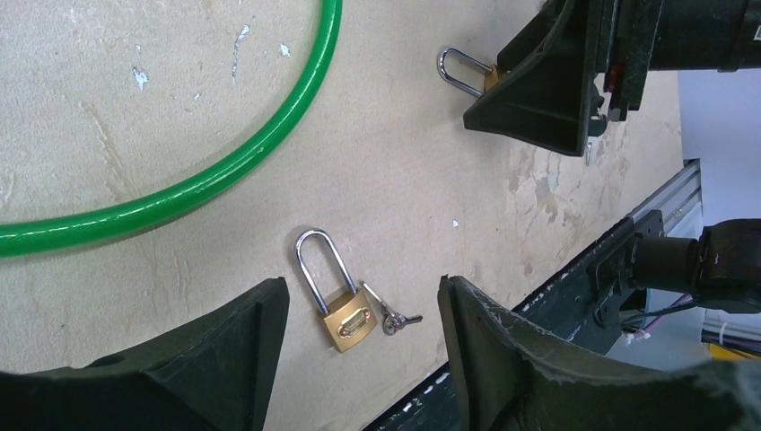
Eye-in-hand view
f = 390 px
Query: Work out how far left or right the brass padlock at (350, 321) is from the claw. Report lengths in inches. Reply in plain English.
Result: The off-center distance of the brass padlock from the gripper centerline is 0.5 in left.
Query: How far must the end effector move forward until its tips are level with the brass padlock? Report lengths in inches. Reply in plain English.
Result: The approach depth from the fingertips to the brass padlock is about 1.0 in.
